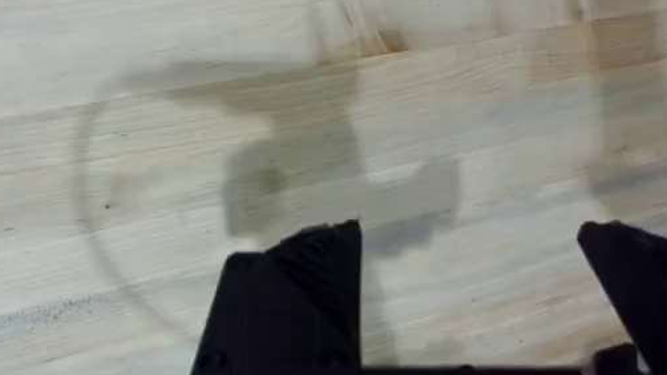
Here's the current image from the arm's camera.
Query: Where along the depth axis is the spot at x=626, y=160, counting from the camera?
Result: Approximately 44.5cm.
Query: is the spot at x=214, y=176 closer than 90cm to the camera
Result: Yes.
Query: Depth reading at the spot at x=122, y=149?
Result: Approximately 37.0cm.
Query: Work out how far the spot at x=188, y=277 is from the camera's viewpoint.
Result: Approximately 39.1cm.
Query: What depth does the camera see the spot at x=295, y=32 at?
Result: Approximately 37.8cm.
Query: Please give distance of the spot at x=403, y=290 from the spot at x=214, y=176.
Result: Approximately 18.8cm.
